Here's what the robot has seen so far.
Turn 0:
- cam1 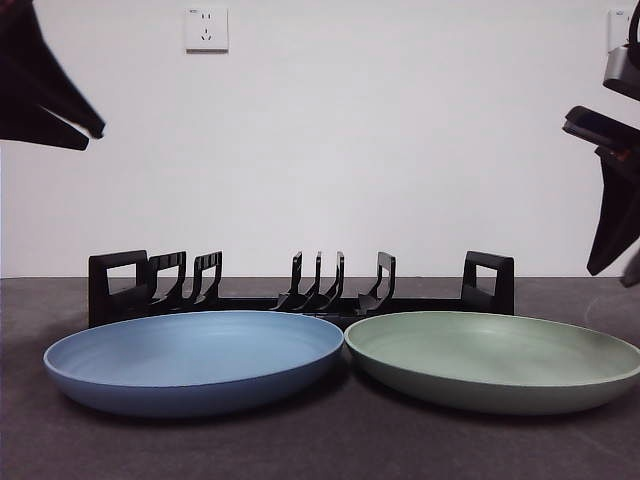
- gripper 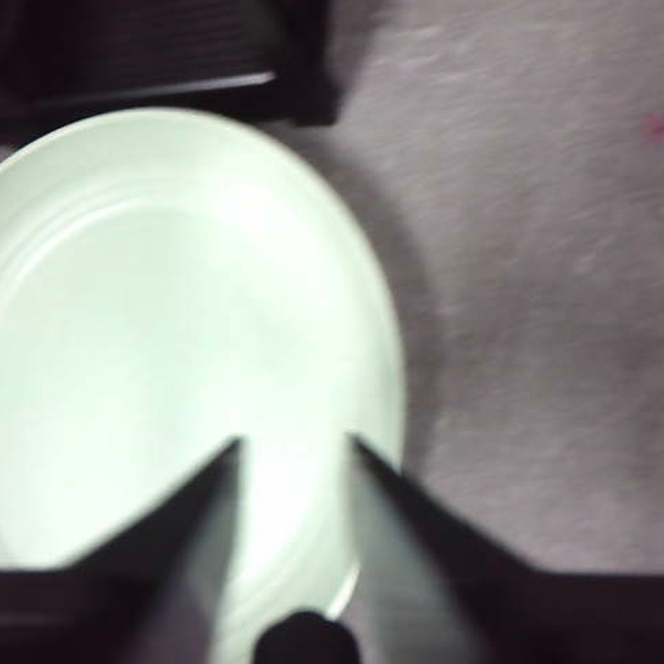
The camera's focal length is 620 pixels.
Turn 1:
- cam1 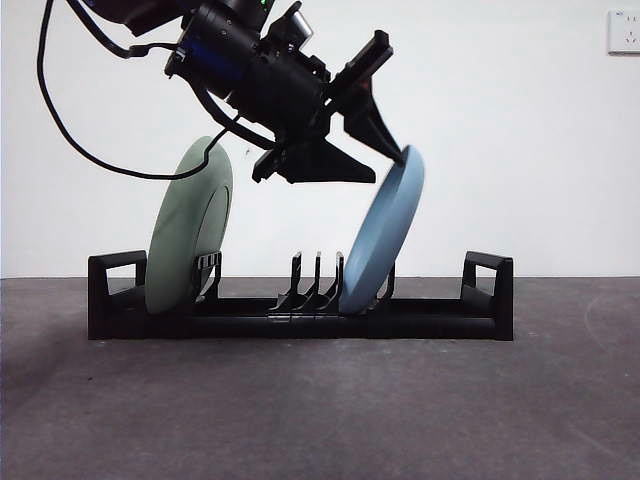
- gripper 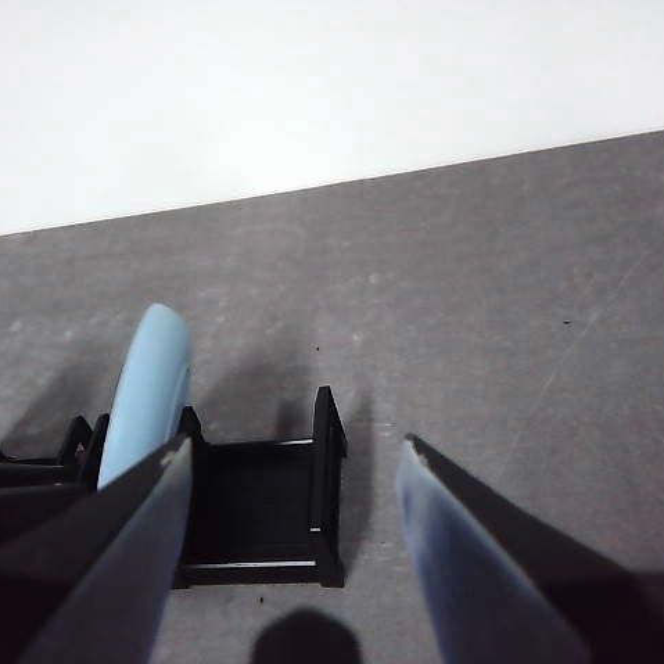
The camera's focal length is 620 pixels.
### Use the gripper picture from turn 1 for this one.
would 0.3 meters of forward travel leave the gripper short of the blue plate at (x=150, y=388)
No

